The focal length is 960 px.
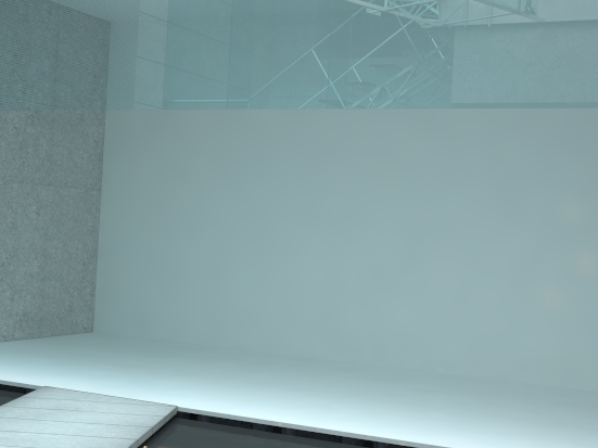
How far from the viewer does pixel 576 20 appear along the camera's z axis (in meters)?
4.21

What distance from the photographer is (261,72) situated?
16.2ft

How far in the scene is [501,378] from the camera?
6.63 metres

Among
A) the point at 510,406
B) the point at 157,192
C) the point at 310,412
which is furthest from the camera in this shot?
the point at 157,192

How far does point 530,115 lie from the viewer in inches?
260

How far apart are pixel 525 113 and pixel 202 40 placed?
257cm

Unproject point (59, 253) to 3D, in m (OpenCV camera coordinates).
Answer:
(-1.93, 0.24, 7.85)

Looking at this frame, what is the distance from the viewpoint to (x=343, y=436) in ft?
15.3

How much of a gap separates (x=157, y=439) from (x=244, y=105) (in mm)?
1724

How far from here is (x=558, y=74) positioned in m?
4.24

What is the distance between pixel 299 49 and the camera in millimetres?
4851

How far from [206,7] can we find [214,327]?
10.7 feet

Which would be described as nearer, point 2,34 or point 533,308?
point 2,34

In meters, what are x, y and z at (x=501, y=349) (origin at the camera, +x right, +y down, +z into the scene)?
(1.41, 0.88, 6.64)

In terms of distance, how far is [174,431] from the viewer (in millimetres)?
4772

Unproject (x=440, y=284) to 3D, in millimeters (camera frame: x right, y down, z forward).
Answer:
(1014, 436, 6865)

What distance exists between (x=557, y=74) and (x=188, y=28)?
2.00m

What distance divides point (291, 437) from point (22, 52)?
275 cm

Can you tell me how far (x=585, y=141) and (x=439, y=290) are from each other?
1461mm

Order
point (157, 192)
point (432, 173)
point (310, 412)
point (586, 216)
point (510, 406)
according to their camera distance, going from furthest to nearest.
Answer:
point (157, 192) → point (432, 173) → point (586, 216) → point (510, 406) → point (310, 412)

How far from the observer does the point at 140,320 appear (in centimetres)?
805

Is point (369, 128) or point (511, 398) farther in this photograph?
point (369, 128)

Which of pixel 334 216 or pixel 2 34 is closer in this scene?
pixel 2 34
